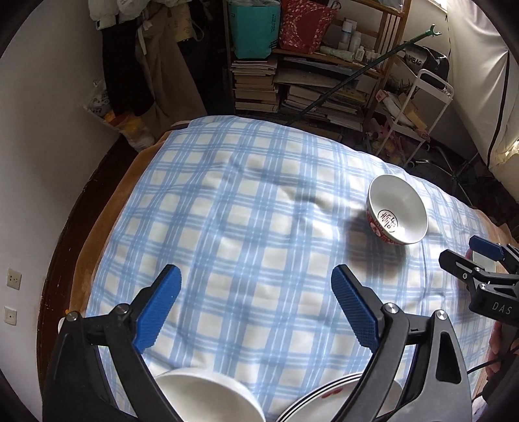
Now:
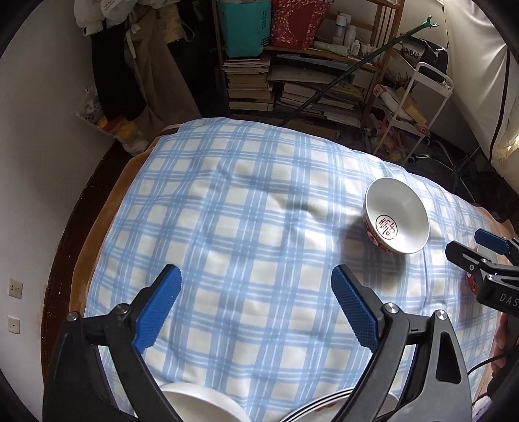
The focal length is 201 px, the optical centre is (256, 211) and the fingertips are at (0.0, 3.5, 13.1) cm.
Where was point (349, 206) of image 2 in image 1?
[353, 200]
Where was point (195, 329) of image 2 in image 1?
[206, 314]
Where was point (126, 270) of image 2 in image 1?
[136, 256]
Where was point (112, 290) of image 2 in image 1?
[121, 276]
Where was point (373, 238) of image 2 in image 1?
[375, 228]
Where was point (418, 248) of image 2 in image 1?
[418, 239]
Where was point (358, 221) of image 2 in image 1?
[362, 214]
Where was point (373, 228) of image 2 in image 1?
[376, 219]
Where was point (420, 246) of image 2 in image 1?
[420, 238]
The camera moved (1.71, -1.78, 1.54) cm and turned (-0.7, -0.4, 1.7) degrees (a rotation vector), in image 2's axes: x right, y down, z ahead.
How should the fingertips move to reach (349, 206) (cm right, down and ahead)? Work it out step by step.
Match in image 1: (353, 200)
Lens distortion: too large to triangulate
Estimated depth ≈ 27.2 cm
Right of the camera ≈ 13.5 cm
Down from the camera ≈ -0.7 cm
From the fingertips = (right, down, depth) - fingertips = (13.5, -0.7, 27.2) - (0.0, 3.5, 13.1) = (13.5, -4.2, 14.1) cm
If I closed now, would that point be between the fingertips? no
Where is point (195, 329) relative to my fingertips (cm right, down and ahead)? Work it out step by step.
Match in image 1: (206, 314)
Lens distortion: too large to triangulate
Estimated depth ≈ 19.8 cm
Right of the camera ≈ -7.2 cm
Down from the camera ≈ 13.9 cm
From the fingertips = (right, down, depth) - fingertips = (-7.2, 13.9, 19.8) - (0.0, 3.5, 13.1) = (-7.2, 10.4, 6.7) cm
If I closed now, would that point be between the fingertips? no
